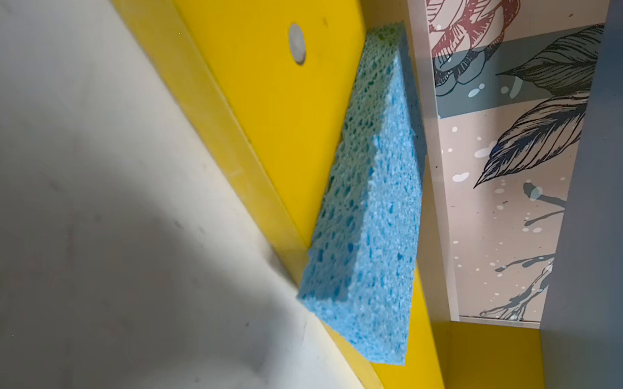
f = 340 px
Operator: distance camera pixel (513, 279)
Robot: Roughly 27 inches.
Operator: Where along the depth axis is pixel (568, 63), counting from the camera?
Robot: Looks like 16 inches.
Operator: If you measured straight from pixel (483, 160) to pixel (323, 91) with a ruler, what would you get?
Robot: Roughly 20 inches.
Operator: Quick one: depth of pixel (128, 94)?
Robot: Looks like 3 inches.
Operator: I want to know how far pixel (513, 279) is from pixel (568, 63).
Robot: Close to 18 inches.
